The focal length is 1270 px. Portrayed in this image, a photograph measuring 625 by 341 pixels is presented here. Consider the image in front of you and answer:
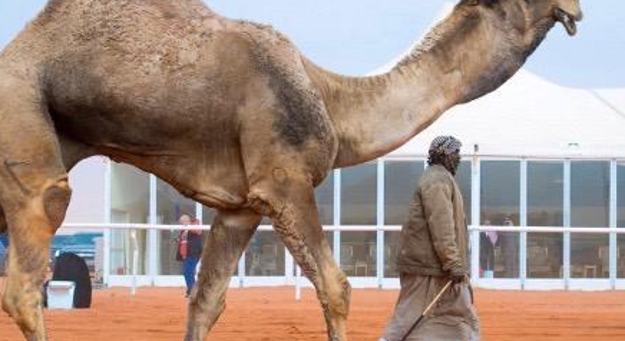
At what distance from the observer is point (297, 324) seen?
16254 millimetres

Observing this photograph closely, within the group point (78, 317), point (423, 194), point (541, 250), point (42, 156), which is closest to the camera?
point (42, 156)

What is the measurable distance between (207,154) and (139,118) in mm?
461

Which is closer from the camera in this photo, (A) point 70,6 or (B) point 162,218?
(A) point 70,6

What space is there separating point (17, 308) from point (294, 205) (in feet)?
5.33

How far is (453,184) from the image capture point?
34.8ft

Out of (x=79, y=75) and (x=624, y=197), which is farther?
(x=624, y=197)

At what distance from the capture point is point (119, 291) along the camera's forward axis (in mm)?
24985

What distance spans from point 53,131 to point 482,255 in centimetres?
1983

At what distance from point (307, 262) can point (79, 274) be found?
12301 millimetres

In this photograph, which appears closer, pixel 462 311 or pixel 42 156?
pixel 42 156

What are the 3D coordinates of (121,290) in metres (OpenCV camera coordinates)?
(-3.80, 2.38, 25.70)

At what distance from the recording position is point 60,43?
24.3 feet

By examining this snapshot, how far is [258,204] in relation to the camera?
7.39 metres

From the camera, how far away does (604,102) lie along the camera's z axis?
30250 mm

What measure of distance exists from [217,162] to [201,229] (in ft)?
47.0

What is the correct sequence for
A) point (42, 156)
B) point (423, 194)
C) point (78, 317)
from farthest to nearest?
1. point (78, 317)
2. point (423, 194)
3. point (42, 156)

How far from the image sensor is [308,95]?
24.6ft

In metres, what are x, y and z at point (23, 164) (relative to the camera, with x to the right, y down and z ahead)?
(-1.60, -0.04, 7.19)

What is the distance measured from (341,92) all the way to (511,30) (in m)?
1.16

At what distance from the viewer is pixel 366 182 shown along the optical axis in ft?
88.7

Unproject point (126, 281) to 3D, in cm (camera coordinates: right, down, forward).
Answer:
(-386, 232, 2690)

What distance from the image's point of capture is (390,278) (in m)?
26.5
